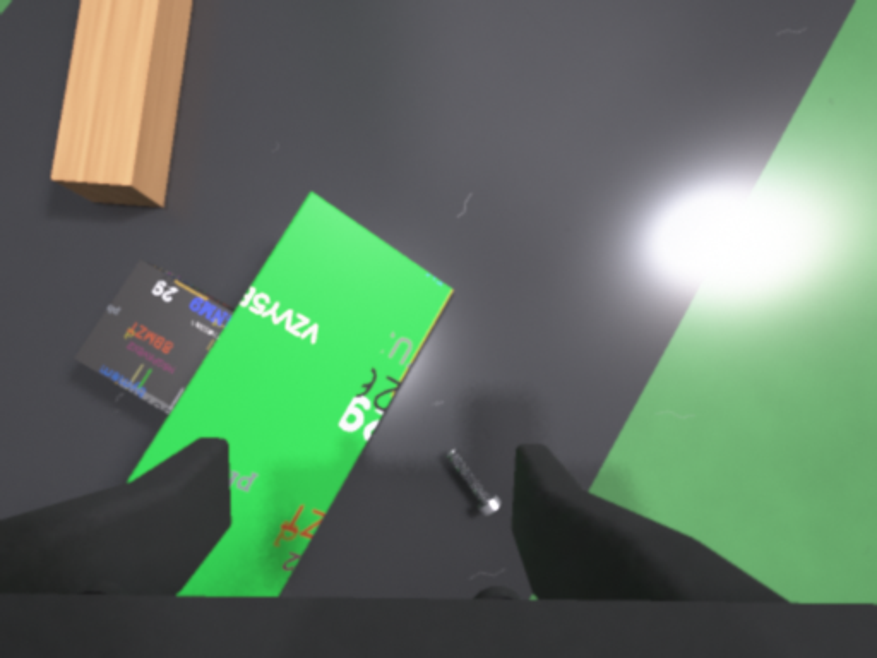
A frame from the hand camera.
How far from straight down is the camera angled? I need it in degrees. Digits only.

7

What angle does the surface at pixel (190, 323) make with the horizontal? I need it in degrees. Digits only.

0

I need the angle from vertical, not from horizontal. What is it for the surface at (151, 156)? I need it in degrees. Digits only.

0

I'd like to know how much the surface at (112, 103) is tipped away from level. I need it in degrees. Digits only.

0

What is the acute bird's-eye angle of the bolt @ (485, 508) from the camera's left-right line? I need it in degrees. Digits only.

54

